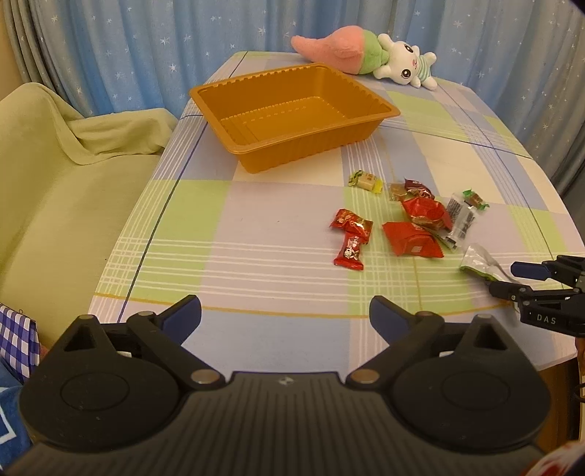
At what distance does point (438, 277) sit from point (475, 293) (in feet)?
0.183

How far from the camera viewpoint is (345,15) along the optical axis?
68.4cm

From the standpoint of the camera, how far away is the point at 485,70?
697 millimetres

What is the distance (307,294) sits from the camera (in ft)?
0.845

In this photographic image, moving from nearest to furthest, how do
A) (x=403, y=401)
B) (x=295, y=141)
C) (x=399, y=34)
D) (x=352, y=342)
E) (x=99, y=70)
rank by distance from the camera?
(x=403, y=401), (x=352, y=342), (x=295, y=141), (x=399, y=34), (x=99, y=70)

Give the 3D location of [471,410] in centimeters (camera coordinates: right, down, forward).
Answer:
(4.1, 3.9, 4.0)

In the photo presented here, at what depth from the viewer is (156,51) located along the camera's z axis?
729 millimetres

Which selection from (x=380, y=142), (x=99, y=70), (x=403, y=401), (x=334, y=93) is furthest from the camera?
(x=99, y=70)

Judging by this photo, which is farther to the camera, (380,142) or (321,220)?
(380,142)

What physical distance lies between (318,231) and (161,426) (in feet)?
0.900

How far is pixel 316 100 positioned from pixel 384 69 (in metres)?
0.250

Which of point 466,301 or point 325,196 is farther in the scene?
point 325,196

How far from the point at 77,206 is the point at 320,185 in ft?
2.940

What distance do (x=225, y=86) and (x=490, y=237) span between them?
1.562 ft

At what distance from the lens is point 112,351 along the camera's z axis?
0.062 meters

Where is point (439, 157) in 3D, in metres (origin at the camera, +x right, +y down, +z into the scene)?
(0.268, -0.130, 0.408)

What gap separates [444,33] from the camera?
606 mm

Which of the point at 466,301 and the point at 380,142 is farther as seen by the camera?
the point at 380,142

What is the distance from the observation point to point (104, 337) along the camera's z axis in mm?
68

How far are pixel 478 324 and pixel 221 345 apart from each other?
0.208m

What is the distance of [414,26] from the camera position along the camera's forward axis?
0.644 m

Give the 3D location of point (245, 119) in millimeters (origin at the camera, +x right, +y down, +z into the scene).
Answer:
(-70, -194, 439)

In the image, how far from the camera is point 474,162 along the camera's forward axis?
41.1cm
